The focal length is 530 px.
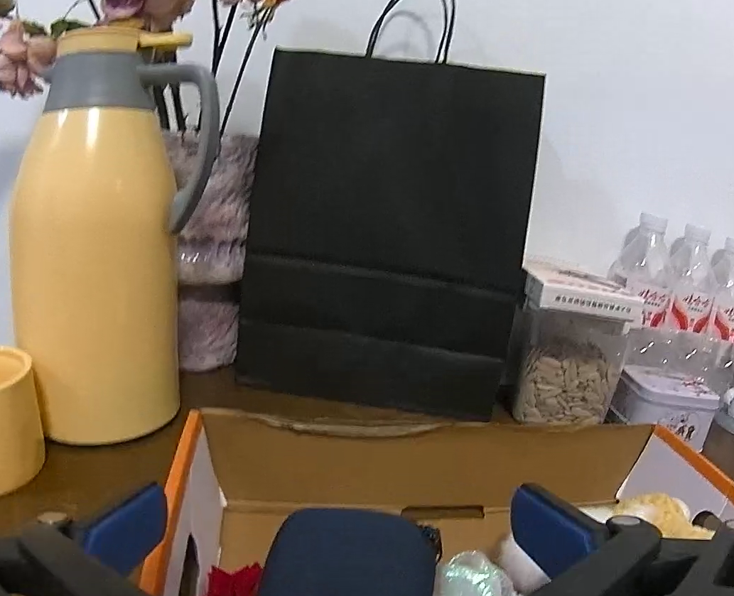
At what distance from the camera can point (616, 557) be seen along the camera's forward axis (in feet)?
0.250

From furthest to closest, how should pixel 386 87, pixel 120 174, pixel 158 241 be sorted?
pixel 386 87 → pixel 158 241 → pixel 120 174

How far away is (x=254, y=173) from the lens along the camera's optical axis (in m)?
0.471

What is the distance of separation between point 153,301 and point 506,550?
0.966 feet

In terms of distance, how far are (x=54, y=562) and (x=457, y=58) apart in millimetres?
572

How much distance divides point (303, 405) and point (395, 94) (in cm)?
29.5

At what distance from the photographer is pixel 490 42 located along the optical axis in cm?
52.1

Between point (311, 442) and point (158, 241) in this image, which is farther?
point (158, 241)

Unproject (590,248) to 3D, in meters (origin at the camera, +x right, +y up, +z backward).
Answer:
(0.253, 0.060, -0.561)

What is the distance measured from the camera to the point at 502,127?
433mm

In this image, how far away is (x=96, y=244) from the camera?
32.5 cm

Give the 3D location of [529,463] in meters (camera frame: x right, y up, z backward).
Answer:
(0.110, -0.109, -0.330)

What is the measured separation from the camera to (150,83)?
34.1 centimetres

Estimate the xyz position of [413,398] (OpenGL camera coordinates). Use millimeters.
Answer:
(43, -94, -486)

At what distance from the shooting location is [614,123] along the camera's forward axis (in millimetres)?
526

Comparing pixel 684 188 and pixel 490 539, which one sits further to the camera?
pixel 684 188

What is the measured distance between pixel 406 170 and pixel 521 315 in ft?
0.560

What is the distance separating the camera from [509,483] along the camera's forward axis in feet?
1.091

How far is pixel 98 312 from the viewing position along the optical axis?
0.335 meters

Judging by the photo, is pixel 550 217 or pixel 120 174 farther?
pixel 550 217

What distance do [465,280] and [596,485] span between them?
0.209 meters

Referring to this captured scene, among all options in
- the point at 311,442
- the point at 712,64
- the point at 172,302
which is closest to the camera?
the point at 311,442

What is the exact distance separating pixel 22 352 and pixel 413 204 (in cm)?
34.0
